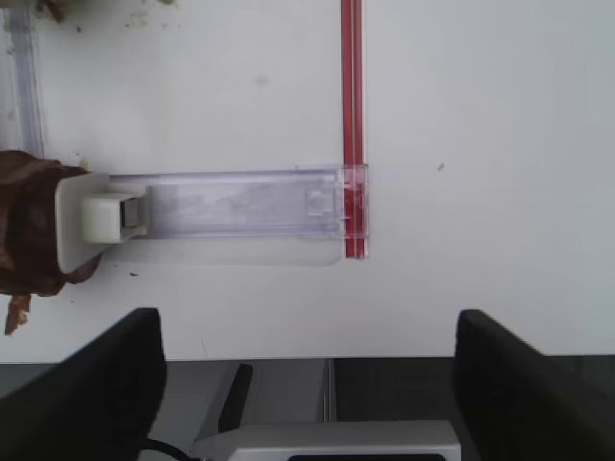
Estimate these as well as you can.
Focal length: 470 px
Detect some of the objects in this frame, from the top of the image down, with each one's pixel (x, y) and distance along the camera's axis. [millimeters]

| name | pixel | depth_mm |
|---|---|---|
| red stick | [355, 84] | 235 |
| clear plastic holder | [20, 127] | 242 |
| clear plastic holder | [306, 203] | 243 |
| white plastic part | [93, 214] | 201 |
| brown object | [29, 266] | 189 |

